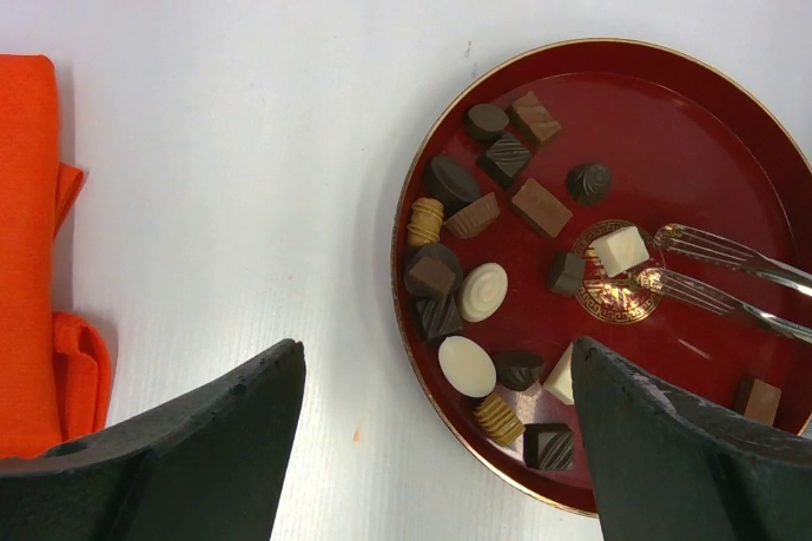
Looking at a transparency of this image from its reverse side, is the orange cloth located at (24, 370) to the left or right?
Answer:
right
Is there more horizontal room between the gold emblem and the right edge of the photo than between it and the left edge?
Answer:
no
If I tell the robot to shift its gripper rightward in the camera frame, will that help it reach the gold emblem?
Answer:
yes
